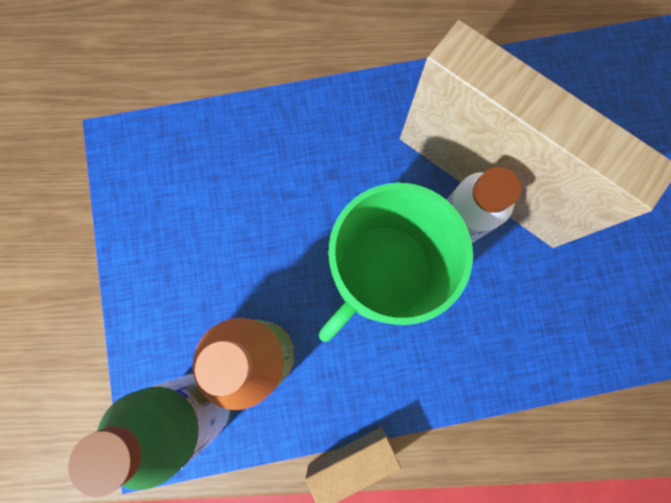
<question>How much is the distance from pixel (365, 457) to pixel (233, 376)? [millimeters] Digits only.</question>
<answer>145</answer>
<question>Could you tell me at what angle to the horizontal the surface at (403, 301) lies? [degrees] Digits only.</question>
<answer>0</answer>
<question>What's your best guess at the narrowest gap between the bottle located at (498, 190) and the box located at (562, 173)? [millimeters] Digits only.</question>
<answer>9</answer>
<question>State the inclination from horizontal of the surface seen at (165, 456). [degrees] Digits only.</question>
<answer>65</answer>
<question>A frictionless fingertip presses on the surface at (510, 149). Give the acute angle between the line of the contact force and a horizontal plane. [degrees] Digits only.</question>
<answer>0</answer>
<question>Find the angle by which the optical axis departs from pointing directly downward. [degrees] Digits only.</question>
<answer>10</answer>
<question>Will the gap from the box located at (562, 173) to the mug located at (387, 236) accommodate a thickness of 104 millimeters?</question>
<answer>no</answer>
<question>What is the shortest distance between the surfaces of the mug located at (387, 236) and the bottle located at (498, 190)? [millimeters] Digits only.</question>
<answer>16</answer>
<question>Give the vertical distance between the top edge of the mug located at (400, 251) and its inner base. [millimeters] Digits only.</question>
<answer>99</answer>
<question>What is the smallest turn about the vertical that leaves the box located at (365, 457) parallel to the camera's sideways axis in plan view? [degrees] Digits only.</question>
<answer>26</answer>
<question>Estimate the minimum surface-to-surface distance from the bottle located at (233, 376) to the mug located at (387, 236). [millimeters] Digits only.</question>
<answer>26</answer>
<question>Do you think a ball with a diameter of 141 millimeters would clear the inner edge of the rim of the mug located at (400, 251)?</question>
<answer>no</answer>
